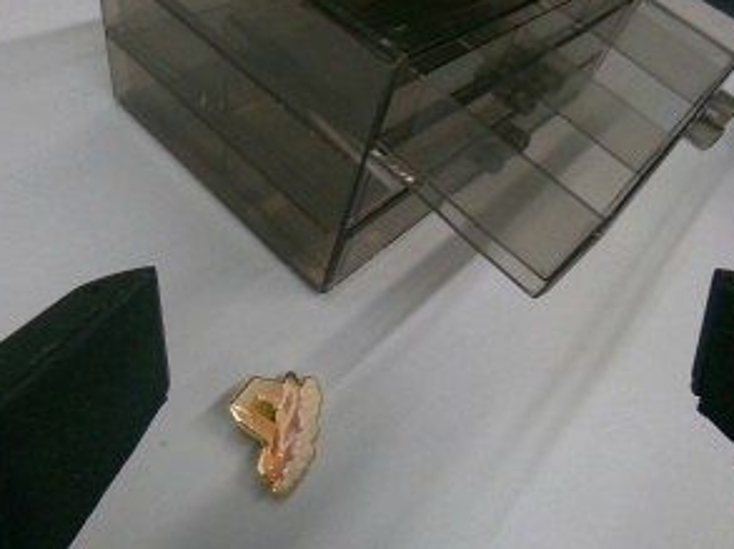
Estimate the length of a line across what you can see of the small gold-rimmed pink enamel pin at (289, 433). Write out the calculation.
Physical size ≈ 3.1 cm
Opposite edges: (265, 380), (307, 471)
Apparent size = √((307 − 265)² + (471 − 380)²) = 100 px
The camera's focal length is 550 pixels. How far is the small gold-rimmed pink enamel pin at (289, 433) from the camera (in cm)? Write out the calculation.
Depth = focal length × physical size ÷ apparent size = 550 × 3.1 ÷ 100 = 17.1 cm
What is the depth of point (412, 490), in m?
0.18
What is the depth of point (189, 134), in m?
0.21
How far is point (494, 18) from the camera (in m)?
0.16
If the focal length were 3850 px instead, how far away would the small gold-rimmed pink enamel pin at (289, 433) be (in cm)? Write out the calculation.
Depth = focal length × physical size ÷ apparent size = 3850 × 3.1 ÷ 100 = 119.3 cm
